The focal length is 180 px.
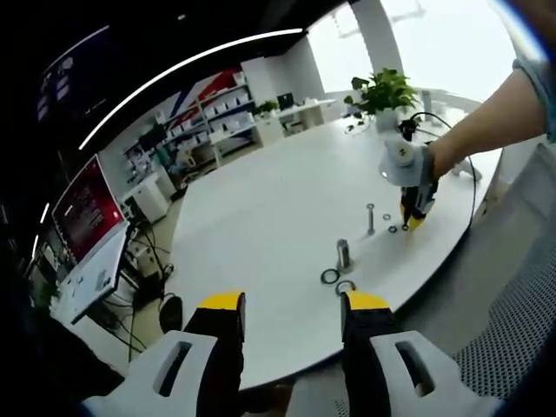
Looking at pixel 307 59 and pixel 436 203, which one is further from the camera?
pixel 307 59

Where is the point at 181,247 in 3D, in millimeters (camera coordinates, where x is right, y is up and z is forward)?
(-374, -122, 554)

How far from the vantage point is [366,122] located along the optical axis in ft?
3.381

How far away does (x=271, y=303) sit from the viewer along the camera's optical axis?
314mm

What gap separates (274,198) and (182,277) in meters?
0.385

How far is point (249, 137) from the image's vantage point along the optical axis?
4486 millimetres

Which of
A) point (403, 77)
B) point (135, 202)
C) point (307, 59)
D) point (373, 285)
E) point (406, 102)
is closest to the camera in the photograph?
point (373, 285)

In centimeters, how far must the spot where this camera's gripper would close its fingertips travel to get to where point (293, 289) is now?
22.2

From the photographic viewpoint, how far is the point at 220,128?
4296mm

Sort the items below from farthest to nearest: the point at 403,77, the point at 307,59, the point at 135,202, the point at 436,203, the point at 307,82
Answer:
the point at 307,82 > the point at 307,59 > the point at 135,202 > the point at 403,77 > the point at 436,203

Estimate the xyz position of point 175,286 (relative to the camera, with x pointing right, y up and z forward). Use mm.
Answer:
(-313, -205, 411)

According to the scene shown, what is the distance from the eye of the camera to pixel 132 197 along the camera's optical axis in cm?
259.0

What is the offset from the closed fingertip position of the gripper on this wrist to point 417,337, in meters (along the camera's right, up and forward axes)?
(0.057, -0.002, -0.075)

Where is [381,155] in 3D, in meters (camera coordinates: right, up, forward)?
(0.361, 0.218, 0.628)

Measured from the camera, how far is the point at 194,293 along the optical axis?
37.9 cm

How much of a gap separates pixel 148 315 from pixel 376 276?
217.8 cm

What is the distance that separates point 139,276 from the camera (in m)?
1.512

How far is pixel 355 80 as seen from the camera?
75.4 centimetres

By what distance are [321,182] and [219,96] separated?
4908 mm

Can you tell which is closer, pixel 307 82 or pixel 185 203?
pixel 185 203

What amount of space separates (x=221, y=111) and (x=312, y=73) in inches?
97.85

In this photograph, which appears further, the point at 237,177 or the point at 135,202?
the point at 135,202

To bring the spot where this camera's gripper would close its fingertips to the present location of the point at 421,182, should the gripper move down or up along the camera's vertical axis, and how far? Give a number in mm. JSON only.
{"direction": "up", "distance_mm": 96}

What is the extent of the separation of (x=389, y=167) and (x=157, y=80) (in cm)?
546.7

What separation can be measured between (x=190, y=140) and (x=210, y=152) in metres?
0.703

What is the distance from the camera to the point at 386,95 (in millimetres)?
694

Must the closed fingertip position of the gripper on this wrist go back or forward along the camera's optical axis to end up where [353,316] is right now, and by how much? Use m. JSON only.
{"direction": "back", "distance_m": 0.049}
